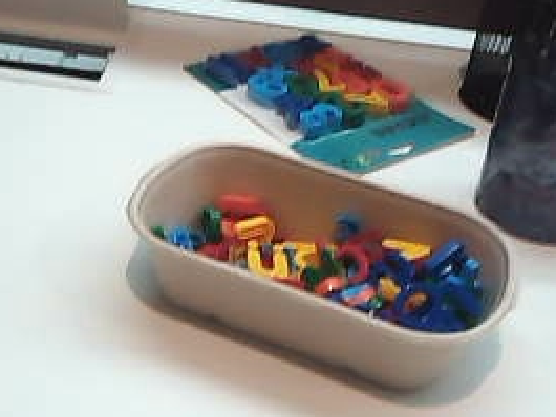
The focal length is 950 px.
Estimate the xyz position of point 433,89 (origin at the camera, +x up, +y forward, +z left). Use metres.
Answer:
(0.090, 0.720, -0.116)

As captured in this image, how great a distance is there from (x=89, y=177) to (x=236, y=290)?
0.169 metres

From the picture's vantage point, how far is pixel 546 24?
2.100ft

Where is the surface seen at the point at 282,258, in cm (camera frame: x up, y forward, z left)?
(-2.6, 49.9, -0.2)

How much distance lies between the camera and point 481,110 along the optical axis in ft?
2.285

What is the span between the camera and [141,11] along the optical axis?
77.8 cm

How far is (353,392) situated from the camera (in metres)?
0.445

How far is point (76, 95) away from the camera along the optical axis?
64.7 centimetres

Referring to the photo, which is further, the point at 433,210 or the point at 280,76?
the point at 280,76

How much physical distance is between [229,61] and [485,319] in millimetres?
340

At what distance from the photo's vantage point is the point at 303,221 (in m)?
0.522

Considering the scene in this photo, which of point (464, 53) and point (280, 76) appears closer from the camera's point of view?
point (280, 76)

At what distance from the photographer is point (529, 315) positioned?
508 millimetres

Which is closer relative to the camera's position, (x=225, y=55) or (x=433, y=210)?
(x=433, y=210)

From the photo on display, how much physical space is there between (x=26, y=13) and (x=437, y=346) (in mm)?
470

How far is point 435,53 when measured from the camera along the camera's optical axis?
77.4 cm

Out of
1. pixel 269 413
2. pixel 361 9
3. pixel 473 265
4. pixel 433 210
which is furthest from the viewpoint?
pixel 361 9

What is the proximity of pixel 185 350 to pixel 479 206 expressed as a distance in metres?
0.224

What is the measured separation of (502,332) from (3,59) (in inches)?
15.82

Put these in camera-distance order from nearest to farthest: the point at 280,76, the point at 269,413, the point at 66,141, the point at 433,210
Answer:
the point at 269,413 < the point at 433,210 < the point at 66,141 < the point at 280,76

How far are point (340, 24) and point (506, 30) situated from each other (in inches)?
6.21

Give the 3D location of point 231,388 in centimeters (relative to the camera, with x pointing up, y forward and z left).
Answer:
(-8.2, 43.6, 2.1)

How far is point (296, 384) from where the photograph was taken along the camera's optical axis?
0.444 metres
